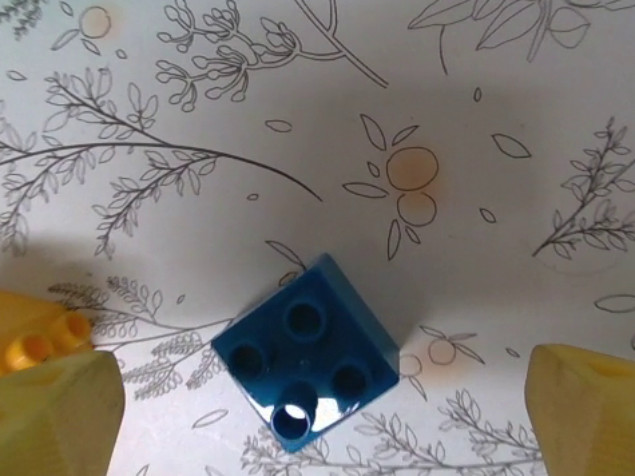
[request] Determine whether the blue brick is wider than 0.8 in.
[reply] Yes.
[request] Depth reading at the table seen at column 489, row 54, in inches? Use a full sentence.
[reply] Along the camera's viewing axis, the table is 5.0 in out.
